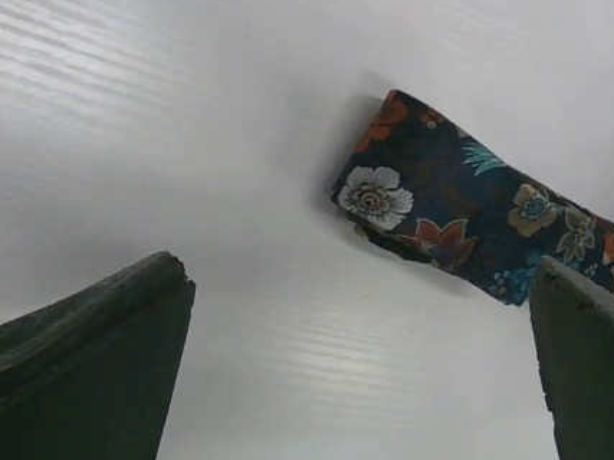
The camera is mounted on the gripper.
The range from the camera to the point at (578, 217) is 302 mm.
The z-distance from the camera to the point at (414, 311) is 278 mm.
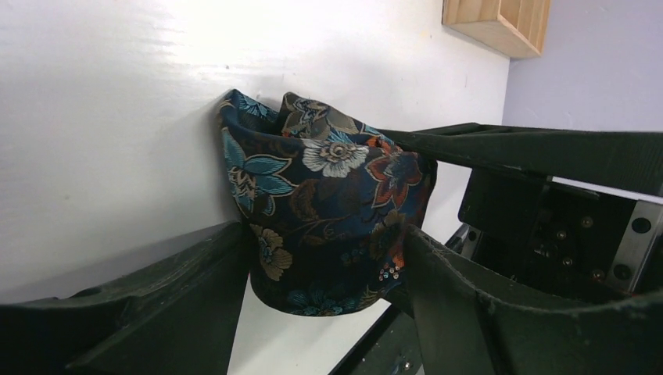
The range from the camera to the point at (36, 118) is 87 mm.
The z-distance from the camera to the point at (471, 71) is 427 mm.
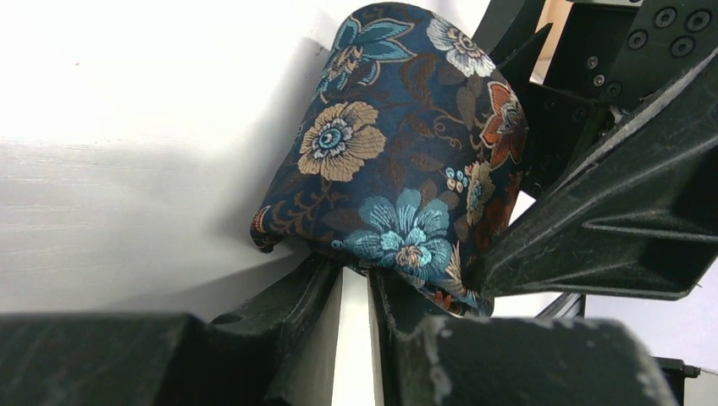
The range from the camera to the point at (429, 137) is 102 mm.
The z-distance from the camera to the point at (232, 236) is 118 mm.
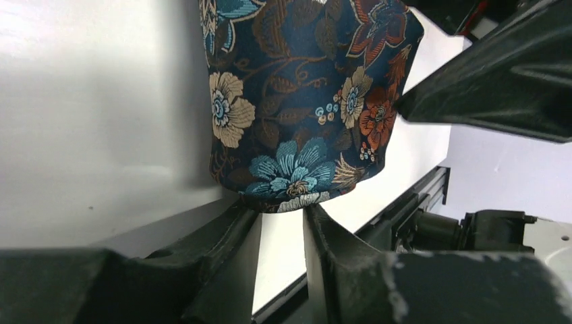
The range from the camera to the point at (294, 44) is 85 mm.
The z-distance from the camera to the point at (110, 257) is 35 mm.
